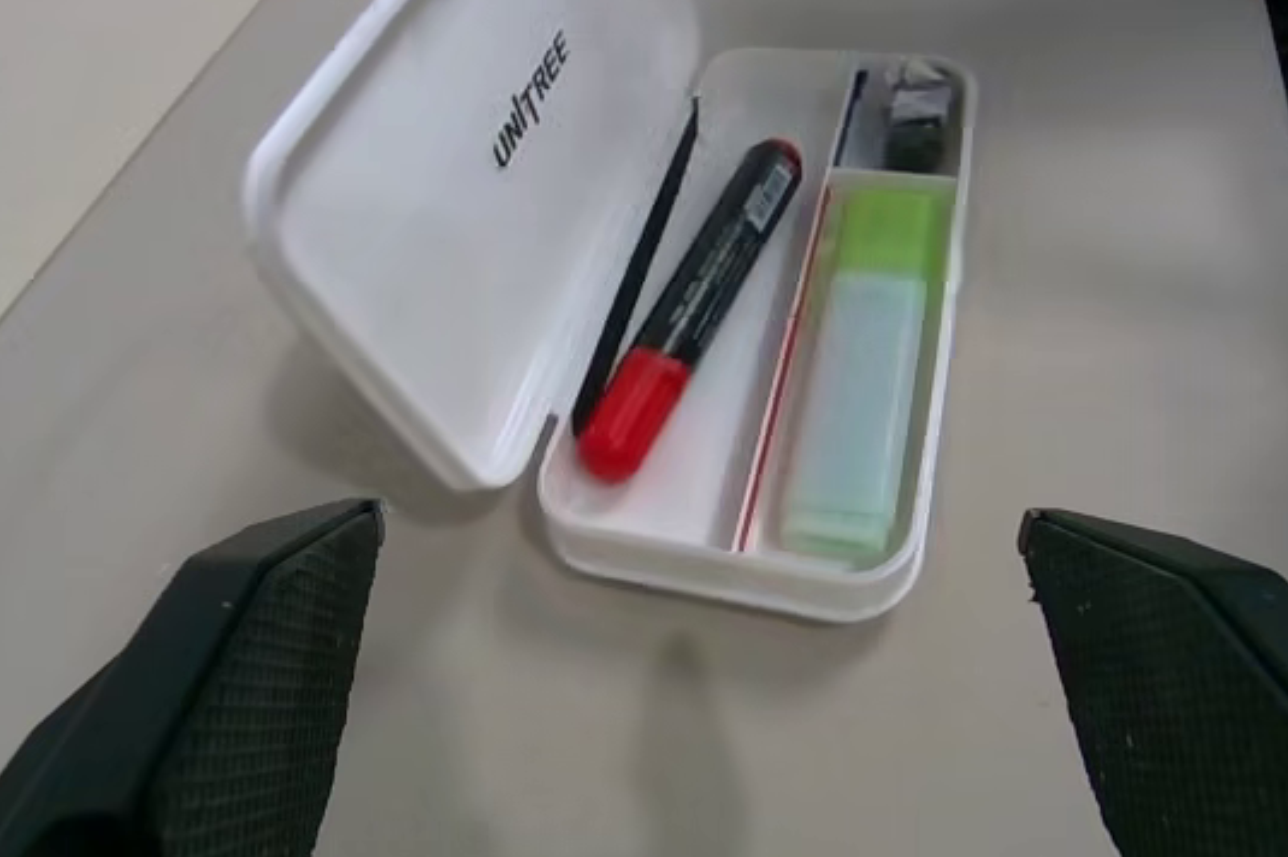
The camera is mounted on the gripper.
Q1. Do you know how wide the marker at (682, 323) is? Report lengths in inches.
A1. 0.7

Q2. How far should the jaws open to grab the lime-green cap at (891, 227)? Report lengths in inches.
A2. 1.0

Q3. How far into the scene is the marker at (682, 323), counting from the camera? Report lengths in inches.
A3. 9.4

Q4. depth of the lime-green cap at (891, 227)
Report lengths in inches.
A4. 10.1

